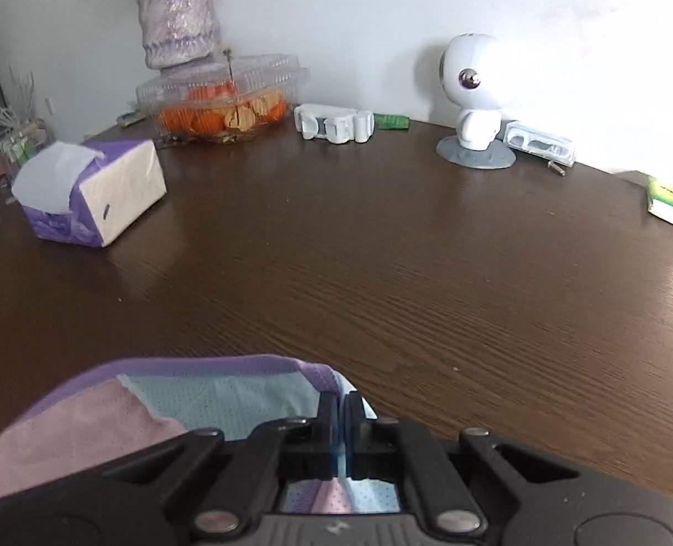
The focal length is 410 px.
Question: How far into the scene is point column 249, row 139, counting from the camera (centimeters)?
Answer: 48.5 centimeters

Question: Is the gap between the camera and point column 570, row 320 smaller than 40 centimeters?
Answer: yes

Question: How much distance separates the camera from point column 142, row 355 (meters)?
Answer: 0.231 meters

